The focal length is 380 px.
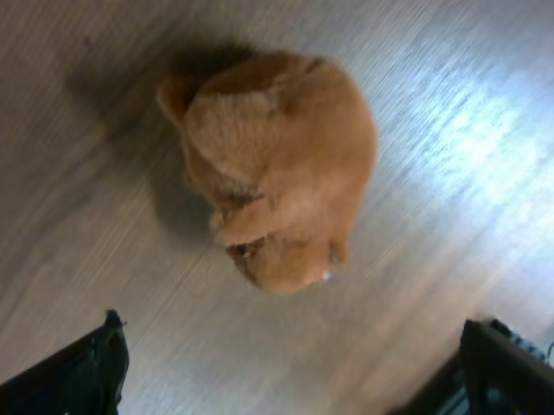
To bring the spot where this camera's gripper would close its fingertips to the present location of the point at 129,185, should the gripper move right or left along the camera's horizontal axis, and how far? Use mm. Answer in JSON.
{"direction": "left", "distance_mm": 84}

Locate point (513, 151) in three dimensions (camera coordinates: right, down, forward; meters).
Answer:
(0.161, -0.038, 0.251)

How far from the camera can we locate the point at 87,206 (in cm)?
21.0

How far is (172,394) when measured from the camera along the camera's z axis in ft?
0.894

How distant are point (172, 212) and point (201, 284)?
0.053 metres

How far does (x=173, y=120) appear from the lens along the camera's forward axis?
0.174 metres

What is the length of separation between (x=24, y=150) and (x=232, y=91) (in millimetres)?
127

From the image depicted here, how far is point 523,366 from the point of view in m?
0.069

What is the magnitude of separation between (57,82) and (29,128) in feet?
0.092

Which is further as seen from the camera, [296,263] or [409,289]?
[409,289]

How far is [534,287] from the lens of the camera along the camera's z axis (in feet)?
1.004

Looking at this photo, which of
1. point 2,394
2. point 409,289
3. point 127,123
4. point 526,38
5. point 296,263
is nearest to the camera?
point 2,394

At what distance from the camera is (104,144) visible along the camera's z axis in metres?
0.200

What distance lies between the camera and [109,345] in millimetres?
87

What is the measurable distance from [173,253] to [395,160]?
15.0 cm

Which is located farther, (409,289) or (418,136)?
(409,289)

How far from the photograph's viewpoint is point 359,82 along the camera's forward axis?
213mm

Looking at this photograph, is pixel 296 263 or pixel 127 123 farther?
pixel 127 123

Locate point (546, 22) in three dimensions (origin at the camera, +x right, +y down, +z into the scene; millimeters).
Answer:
(163, -112, 221)

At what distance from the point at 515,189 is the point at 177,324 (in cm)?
25.4

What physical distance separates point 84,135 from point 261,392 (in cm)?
22.1

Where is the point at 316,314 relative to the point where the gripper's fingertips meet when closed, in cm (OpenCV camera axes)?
(2.7, 4.3, 17.5)

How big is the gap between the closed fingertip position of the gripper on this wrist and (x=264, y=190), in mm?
64

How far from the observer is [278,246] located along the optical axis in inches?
6.61

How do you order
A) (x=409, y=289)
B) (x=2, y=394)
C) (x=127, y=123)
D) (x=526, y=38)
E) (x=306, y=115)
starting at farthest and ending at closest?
(x=409, y=289)
(x=526, y=38)
(x=127, y=123)
(x=306, y=115)
(x=2, y=394)

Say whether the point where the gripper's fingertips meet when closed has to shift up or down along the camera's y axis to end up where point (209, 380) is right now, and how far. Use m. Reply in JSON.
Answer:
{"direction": "down", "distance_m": 0.093}

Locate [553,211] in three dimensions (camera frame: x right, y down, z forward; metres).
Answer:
(0.211, 0.003, 0.279)
